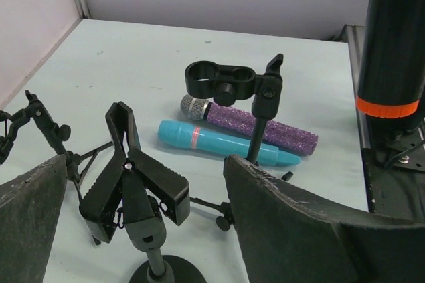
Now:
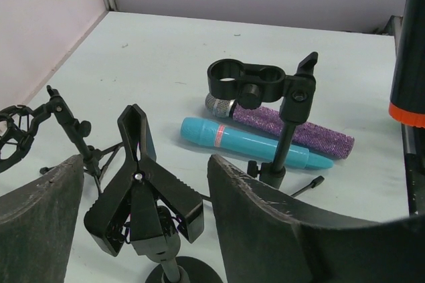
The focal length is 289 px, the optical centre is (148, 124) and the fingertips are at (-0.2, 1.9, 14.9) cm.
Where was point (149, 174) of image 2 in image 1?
[138, 163]
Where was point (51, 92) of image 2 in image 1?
[29, 97]
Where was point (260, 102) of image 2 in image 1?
[234, 99]
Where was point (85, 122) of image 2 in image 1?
[64, 126]
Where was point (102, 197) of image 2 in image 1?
[95, 186]
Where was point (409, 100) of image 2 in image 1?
[373, 93]
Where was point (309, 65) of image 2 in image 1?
[276, 65]
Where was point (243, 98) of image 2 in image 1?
[219, 96]
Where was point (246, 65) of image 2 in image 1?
[220, 66]
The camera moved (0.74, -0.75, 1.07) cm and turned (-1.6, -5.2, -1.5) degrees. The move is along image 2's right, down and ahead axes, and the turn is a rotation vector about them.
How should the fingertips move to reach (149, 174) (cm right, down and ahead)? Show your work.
Match in image 1: (138, 163)
Lens distortion: small
With the camera's turn undone = (138, 163) rotated by (1.6, 5.2, 1.5) degrees = (163, 155)
Parallax in y = 155 - 174 = -19 px
Pixels from centre = 155 - 124 = 31 px
Depth = (focal length * move down - pixels from centre * move ahead) / parallax = (289 * (-0.75) - 31 * 1.07) / (-19) = (-216.75 - 33.17) / (-19) = -249.92 / (-19) = 13.2 cm
Right of the camera = (x - centre x) * depth / focal length = (149 - 148) * 13.2 / 289 = 0.0 cm
Down from the camera = (y - centre y) * depth / focal length = (174 - 124) * 13.2 / 289 = 2.3 cm
From the fingertips = (right, down, depth) - fingertips = (0.0, 2.3, 13.2) - (-0.2, 1.9, 14.9) = (0.2, 0.4, -1.7) cm
Between the fingers? maybe
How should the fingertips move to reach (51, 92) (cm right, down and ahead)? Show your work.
Match in image 1: (29, 97)
Lens distortion: small
With the camera's turn undone = (29, 97) rotated by (1.6, 5.2, 1.5) degrees = (59, 87)
Parallax in x = 59 - 51 = 8 px, too small to triangulate
Estimated depth: about 35.7 cm
Right of the camera = (x - centre x) * depth / focal length = (51 - 148) * 35.7 / 289 = -12.0 cm
Down from the camera = (y - centre y) * depth / focal length = (92 - 124) * 35.7 / 289 = -4.0 cm
From the fingertips = (right, down, depth) - fingertips = (-12.0, -4.0, 35.7) - (-0.2, 1.9, 14.9) = (-11.8, -5.9, 20.8) cm
Between the fingers? no
